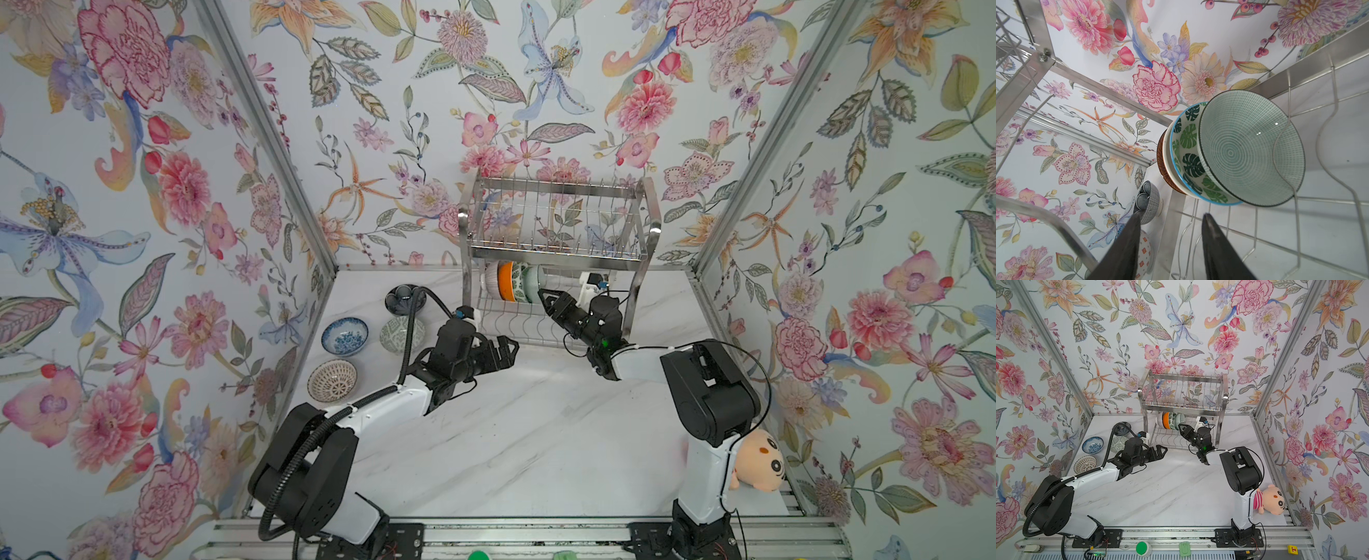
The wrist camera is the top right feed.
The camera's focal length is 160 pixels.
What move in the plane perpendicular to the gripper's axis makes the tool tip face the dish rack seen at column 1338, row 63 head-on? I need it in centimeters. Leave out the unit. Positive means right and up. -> [16.1, 7.6]
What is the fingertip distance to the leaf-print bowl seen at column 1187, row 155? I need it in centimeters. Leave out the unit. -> 13.0
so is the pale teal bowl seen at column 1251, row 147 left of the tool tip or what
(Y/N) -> N
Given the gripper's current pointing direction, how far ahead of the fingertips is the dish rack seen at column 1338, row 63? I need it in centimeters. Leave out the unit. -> 9.4
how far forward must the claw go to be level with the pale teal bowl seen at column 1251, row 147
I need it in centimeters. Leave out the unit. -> 10.0
